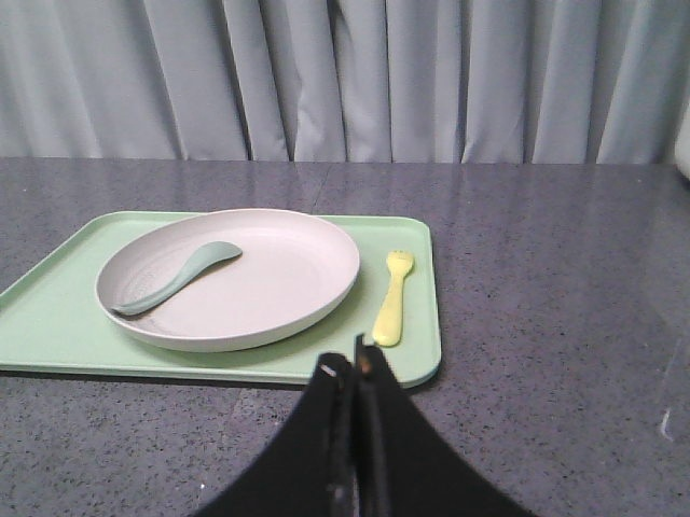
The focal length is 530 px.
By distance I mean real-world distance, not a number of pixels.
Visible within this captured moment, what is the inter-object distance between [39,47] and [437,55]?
22.78 inches

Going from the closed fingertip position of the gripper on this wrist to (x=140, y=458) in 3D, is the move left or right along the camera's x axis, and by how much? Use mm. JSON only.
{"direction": "left", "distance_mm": 125}

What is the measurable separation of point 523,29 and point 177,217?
0.50 m

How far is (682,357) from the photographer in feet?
1.29

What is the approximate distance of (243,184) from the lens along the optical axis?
73.6 centimetres

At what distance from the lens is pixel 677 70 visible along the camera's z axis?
701 mm

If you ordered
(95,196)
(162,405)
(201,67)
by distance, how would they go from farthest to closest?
1. (201,67)
2. (95,196)
3. (162,405)

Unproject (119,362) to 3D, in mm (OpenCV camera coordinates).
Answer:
(-167, 87, 401)

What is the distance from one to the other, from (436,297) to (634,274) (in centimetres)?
20.1

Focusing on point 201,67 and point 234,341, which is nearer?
point 234,341

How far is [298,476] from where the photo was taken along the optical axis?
6.9cm

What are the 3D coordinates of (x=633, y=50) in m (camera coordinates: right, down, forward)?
(0.377, -0.254, 0.692)

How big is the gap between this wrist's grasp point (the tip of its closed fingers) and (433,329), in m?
0.31

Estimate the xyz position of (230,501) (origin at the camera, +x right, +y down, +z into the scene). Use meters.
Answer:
(-0.013, 0.031, 0.064)

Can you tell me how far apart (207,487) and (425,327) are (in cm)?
20.2

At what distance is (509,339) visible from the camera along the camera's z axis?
0.42 m

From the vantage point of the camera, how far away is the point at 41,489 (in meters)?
0.31

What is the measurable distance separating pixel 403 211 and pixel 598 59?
0.35 m

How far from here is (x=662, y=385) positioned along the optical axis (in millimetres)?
369

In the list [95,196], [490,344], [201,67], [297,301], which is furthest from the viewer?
[201,67]

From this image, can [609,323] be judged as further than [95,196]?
No

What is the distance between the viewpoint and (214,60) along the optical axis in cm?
76.0

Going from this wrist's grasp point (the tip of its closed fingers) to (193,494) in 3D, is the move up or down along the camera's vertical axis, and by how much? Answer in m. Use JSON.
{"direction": "down", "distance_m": 0.109}

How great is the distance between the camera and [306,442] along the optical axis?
7.8 cm

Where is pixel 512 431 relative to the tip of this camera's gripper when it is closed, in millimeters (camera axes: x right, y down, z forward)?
(104, 84, 219)

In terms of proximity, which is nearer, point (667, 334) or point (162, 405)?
point (162, 405)

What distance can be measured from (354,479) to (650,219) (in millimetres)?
613
